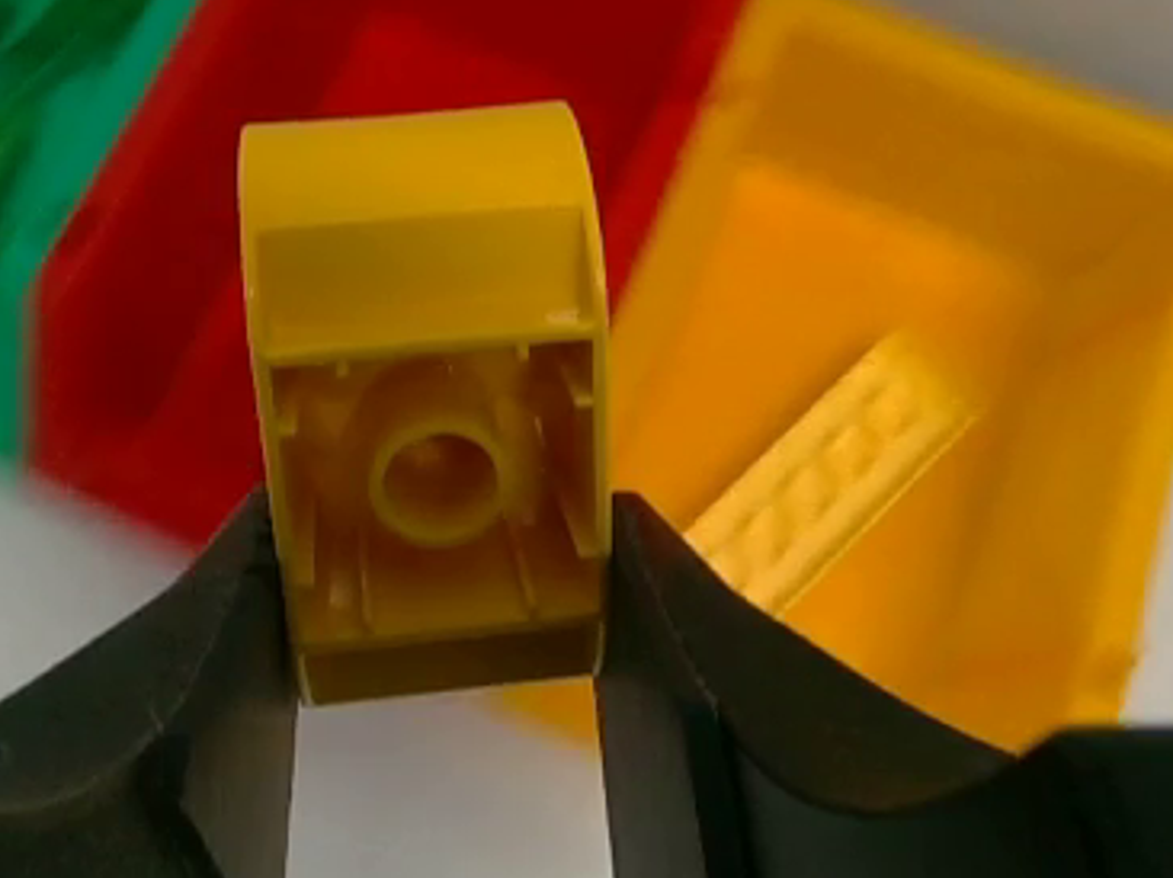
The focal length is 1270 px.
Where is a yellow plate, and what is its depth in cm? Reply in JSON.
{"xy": [838, 459], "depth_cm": 32.6}
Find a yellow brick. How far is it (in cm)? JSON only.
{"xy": [427, 386], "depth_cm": 11.7}
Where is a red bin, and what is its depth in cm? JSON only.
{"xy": [149, 363], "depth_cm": 33.3}
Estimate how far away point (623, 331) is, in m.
0.270
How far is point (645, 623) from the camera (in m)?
0.102
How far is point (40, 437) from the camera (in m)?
0.306
